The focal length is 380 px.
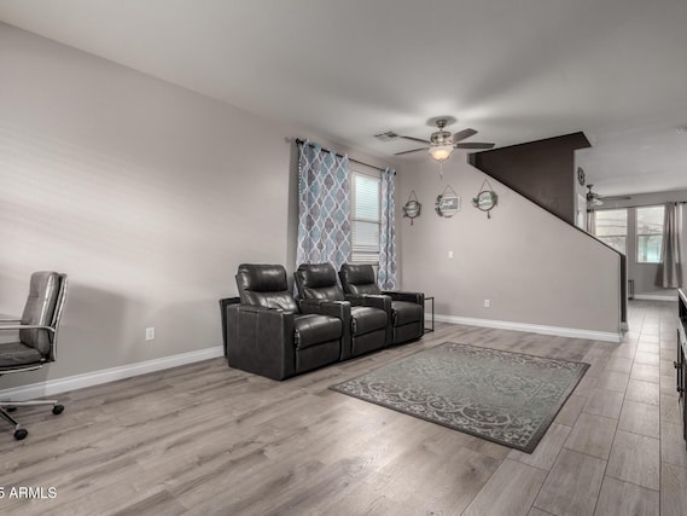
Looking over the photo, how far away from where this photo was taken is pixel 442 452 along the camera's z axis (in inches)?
79.3

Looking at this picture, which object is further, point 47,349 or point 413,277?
point 413,277

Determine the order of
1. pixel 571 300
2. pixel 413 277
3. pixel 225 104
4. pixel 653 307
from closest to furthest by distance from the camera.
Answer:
pixel 225 104, pixel 571 300, pixel 413 277, pixel 653 307

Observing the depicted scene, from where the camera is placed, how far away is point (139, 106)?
346 cm

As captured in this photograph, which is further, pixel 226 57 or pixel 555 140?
pixel 555 140

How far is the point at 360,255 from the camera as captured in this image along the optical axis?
5822 mm

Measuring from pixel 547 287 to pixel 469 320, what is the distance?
4.08ft

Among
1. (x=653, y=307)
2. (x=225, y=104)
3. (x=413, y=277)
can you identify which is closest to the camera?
(x=225, y=104)

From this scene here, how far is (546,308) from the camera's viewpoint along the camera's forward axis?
511 centimetres

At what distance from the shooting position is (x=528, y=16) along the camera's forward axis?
251cm

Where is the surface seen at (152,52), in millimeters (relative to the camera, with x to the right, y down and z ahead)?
(-1551, -1674, 3127)

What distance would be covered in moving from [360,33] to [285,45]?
0.60 m

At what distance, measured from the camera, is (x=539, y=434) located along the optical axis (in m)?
2.18

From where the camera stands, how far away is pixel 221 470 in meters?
1.87

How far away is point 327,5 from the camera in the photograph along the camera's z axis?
2.47 metres

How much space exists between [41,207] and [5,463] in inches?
71.6

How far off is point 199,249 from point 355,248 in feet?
8.13

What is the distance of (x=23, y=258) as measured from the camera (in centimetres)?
288

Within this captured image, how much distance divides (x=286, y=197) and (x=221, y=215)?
0.93 metres

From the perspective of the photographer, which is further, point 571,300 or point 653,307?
point 653,307

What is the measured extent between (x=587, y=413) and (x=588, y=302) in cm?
281

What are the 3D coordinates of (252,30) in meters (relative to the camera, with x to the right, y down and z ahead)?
(-0.66, -1.65, 2.77)

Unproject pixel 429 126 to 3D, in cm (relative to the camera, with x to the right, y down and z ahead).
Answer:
(108, -164, 466)
